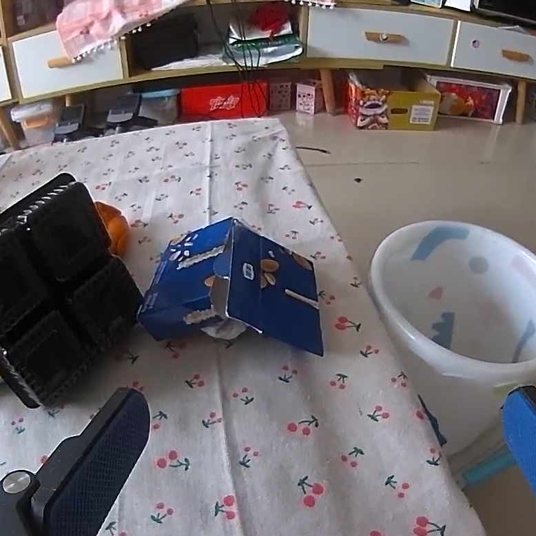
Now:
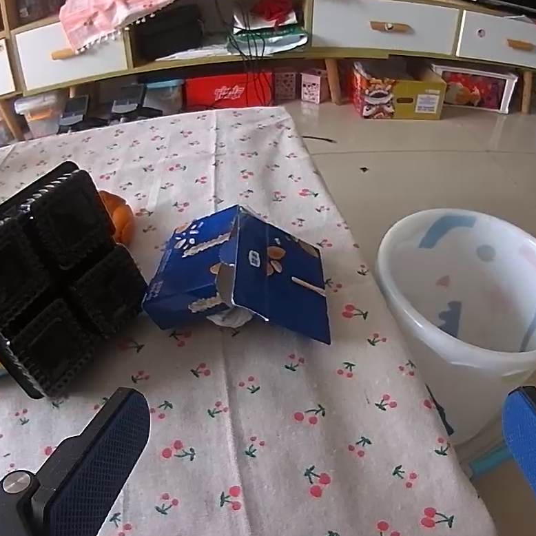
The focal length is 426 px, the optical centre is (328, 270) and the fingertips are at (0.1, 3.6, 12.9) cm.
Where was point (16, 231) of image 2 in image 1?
[14, 243]
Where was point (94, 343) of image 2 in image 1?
[89, 354]
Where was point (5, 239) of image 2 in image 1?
[2, 251]
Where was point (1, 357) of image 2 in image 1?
out of view
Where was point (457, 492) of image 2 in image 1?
[448, 502]
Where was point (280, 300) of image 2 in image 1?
[273, 312]
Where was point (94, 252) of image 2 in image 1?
[90, 265]
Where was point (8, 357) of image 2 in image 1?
[5, 366]
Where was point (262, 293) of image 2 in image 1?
[255, 305]
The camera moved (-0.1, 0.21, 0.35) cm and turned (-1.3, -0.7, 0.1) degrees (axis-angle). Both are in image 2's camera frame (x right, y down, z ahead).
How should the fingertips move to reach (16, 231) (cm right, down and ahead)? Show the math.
Match in image 1: (14, 243)
Lens distortion: too large to triangulate
Estimated depth ≈ 18.5 cm
Right of the camera ≈ -16.9 cm
Down from the camera ≈ -2.1 cm
From the fingertips = (right, down, depth) - fingertips = (-16.9, -2.1, 18.5) - (0.1, 3.6, 12.9) = (-17.0, -5.7, 5.6) cm
If I closed now, would that point be between the fingertips? no
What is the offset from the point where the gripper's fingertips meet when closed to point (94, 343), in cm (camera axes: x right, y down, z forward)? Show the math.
Match in image 1: (89, 354)
Lens distortion: too large to triangulate
Estimated depth ≈ 23.7 cm
Right of the camera ≈ -14.8 cm
Down from the camera ≈ 4.6 cm
From the fingertips = (right, down, depth) - fingertips = (-14.8, 4.6, 23.7) - (0.1, 3.6, 12.9) = (-14.9, 1.0, 10.8) cm
If I closed now, would that point be between the fingertips? no
